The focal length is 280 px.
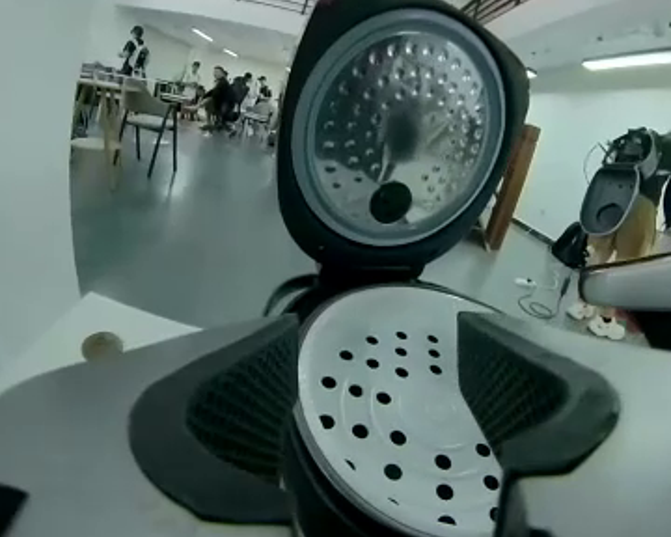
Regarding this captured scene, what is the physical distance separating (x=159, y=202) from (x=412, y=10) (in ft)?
7.642

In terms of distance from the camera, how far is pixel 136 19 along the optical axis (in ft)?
12.405

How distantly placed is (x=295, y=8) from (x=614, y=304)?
6338 millimetres

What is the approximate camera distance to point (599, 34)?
53.17 inches

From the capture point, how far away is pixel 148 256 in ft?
4.920

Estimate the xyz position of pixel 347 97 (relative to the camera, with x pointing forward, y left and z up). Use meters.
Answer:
(0.192, -0.006, 0.132)

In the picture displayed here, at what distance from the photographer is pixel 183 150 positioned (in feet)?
10.125

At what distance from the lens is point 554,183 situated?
2813mm

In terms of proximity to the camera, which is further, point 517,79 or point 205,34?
point 205,34

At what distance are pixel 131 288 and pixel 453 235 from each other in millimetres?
1517

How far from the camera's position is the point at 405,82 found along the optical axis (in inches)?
7.63

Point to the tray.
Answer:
(390, 427)

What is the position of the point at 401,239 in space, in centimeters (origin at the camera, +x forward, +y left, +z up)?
(29.3, -7.0, 2.9)

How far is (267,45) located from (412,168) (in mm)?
5995

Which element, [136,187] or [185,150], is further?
[185,150]

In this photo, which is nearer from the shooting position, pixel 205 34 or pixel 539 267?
pixel 539 267

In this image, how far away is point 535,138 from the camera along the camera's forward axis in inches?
76.93

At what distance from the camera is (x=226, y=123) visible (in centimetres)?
420.2
